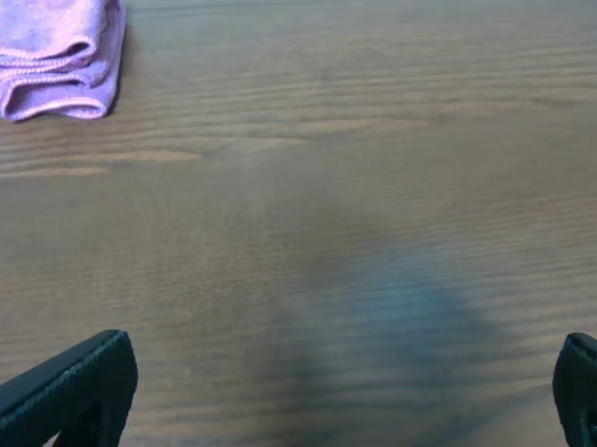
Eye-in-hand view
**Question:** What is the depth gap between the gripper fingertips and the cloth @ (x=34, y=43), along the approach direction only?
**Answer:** About 28.2 centimeters

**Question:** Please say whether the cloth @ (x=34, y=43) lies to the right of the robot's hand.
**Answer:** No

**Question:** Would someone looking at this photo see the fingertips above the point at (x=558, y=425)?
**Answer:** Yes

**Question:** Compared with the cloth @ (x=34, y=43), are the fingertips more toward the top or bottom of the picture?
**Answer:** Bottom

